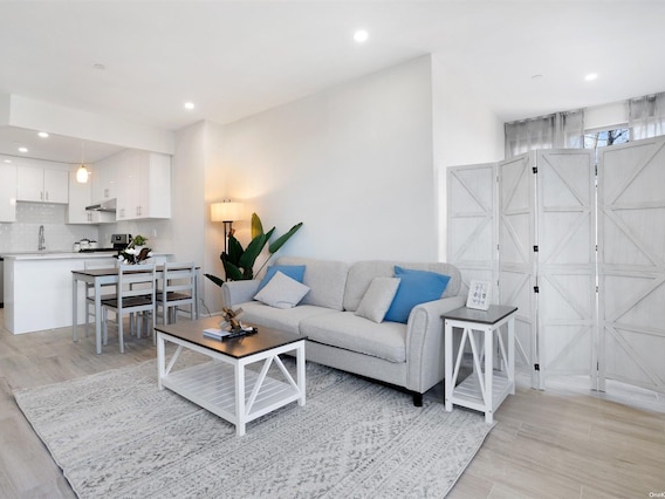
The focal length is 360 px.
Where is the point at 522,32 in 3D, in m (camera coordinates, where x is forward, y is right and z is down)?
(2.98, 1.52, -1.74)

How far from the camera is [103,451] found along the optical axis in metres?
1.86

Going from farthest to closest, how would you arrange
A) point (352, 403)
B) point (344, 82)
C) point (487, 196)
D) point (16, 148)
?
point (16, 148), point (344, 82), point (487, 196), point (352, 403)

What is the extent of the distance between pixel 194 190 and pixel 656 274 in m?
4.96

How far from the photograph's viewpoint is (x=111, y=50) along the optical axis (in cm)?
310

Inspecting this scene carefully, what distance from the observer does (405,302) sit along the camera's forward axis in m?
2.84

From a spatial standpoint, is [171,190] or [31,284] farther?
[171,190]

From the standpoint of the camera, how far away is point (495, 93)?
4.22m

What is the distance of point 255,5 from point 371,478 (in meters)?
3.02

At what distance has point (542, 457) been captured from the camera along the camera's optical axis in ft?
6.30

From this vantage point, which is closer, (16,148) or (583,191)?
(583,191)

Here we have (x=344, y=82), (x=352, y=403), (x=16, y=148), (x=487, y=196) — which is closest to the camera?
(x=352, y=403)

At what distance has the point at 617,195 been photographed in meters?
2.73

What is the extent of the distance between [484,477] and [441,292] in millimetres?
1360

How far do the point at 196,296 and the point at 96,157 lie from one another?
149 inches

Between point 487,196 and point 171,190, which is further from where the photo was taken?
point 171,190

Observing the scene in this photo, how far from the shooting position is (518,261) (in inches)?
119

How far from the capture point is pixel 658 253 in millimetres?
2554

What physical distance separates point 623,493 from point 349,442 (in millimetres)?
1235

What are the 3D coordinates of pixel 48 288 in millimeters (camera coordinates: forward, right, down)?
(4330, -3512, 484)

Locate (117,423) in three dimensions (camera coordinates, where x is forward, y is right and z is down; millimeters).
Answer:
(2158, -1313, 1061)

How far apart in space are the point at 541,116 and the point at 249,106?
153 inches

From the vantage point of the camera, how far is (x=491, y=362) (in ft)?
7.41
